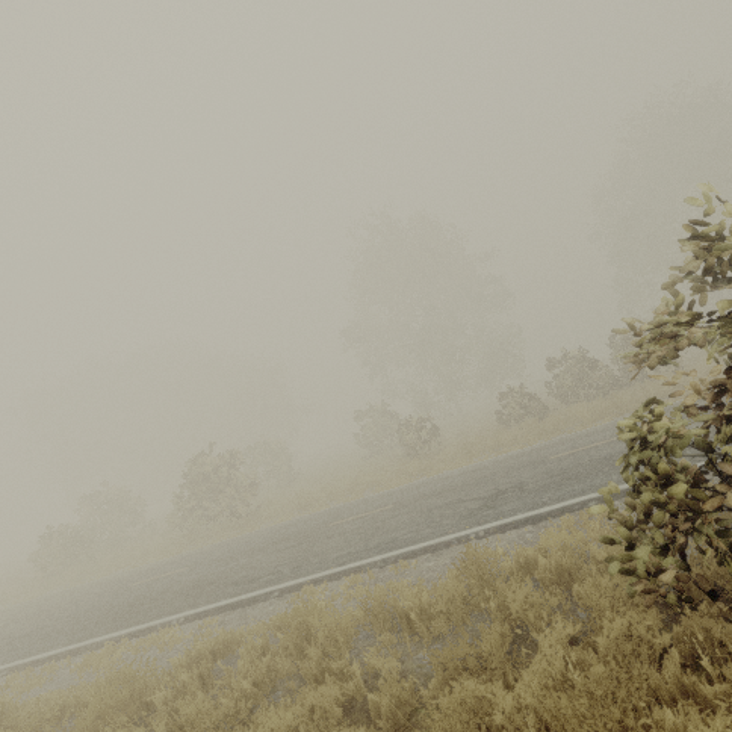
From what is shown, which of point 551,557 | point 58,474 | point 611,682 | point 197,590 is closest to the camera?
point 611,682

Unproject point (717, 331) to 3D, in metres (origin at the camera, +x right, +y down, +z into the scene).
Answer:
(2.95, -0.27, 3.95)

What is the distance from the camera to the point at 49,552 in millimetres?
22418

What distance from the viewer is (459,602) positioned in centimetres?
521

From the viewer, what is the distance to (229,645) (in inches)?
269

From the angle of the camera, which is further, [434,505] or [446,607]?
[434,505]

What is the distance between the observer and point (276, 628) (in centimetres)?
692

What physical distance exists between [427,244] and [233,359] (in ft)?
96.0

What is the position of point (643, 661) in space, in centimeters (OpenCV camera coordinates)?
(226, 242, 367)

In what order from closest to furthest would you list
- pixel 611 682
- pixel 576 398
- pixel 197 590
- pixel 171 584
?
1. pixel 611 682
2. pixel 197 590
3. pixel 171 584
4. pixel 576 398

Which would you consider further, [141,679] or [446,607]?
[141,679]

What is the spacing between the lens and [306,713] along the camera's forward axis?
14.1 ft

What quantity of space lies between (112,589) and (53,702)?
25.8 feet

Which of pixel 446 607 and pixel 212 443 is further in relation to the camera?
pixel 212 443
